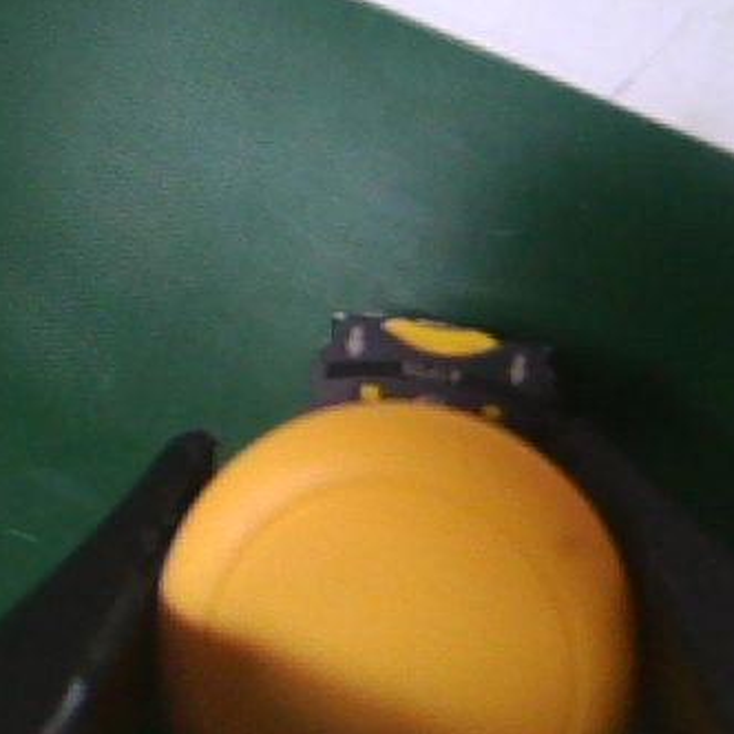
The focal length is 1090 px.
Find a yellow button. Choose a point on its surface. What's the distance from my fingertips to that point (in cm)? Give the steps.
Where the fingertips would meet: pixel (401, 514), depth: about 11.7 cm
Yellow button: pixel (392, 589), depth: about 8.2 cm
Ahead = object depth - fingertip depth = 8.2 - 11.7 = -3.5 cm
Right of the fingertips: about -0.2 cm
Down from the fingertips: about -0.4 cm
Straight-line distance = sqrt(ahead^2 + right^2 + down^2) = sqrt((-3.5)^2 + (-0.2)^2 + (-0.4)^2) = 3.5 cm
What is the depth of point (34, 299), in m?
0.17
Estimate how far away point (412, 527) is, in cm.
8.3
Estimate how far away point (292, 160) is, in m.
0.16
